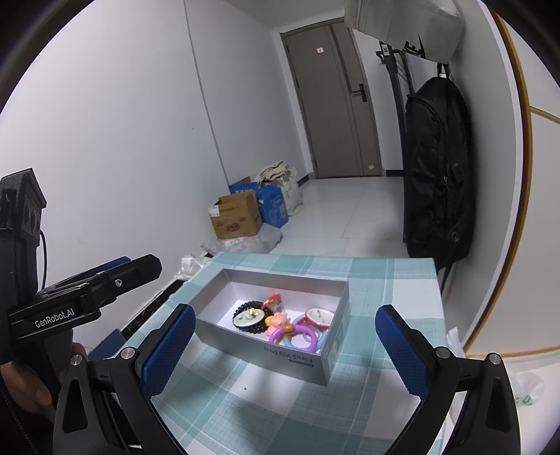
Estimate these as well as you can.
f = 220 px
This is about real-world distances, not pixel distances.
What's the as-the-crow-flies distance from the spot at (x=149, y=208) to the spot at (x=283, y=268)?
Around 90.5 cm, point to point.
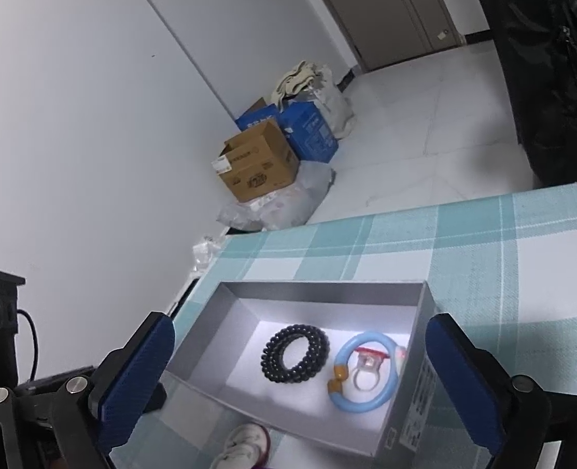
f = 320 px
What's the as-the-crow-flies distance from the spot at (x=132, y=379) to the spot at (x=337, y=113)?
Around 159.8 cm, point to point.
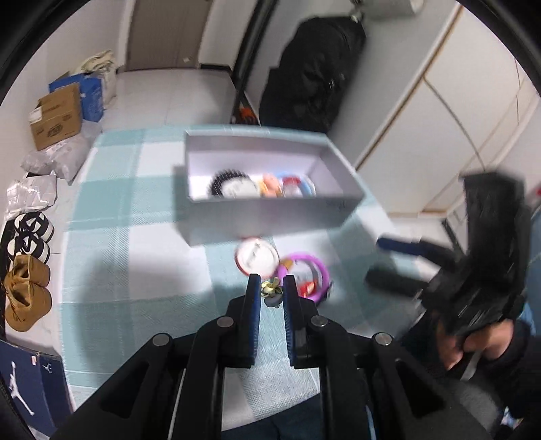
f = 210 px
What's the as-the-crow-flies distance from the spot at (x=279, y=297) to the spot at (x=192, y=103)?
Around 148.7 cm, point to point.
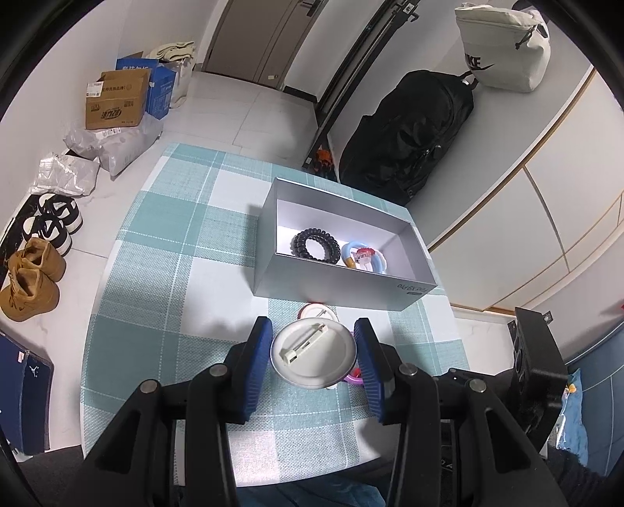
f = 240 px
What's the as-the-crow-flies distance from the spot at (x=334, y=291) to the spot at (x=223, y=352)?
Around 10.9 cm, point to point.
